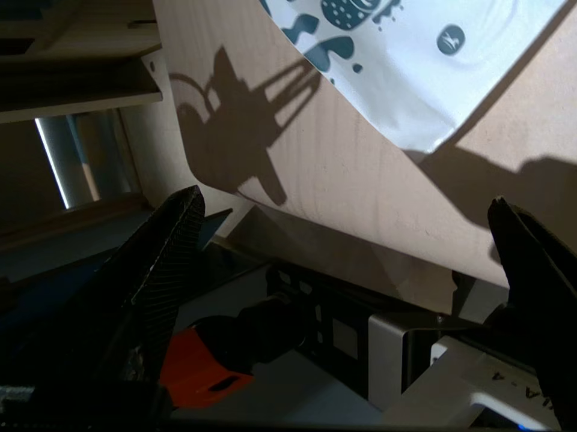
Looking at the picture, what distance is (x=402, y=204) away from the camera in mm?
206

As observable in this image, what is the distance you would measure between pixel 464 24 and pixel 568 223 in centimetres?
8.6

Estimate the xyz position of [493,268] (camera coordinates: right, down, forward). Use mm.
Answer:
(94, 24, 170)

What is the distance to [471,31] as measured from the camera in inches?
5.69

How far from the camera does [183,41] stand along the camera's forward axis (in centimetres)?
34.4

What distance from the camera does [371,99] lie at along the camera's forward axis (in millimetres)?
197

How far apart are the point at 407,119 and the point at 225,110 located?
0.19 m

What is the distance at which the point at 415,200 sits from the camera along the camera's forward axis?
0.20 metres

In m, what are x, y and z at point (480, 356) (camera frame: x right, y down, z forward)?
(0.203, 0.149, 0.393)

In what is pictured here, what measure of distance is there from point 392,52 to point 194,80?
220 millimetres

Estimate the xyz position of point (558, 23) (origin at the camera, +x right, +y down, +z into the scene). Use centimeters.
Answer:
(8.8, -6.3, 11.9)

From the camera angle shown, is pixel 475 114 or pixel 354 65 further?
pixel 354 65

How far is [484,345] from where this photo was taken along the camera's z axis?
1.326ft

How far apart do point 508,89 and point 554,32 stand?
2.3 centimetres

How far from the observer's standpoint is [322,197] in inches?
10.41

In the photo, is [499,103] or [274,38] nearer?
[499,103]

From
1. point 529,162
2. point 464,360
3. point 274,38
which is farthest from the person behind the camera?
point 464,360

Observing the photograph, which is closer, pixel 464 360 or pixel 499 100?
pixel 499 100

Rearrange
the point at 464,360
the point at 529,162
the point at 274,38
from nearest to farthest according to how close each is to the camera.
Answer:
the point at 529,162 < the point at 274,38 < the point at 464,360

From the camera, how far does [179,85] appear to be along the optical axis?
0.38m

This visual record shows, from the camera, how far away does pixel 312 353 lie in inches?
25.45

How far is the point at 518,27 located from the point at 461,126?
0.140ft
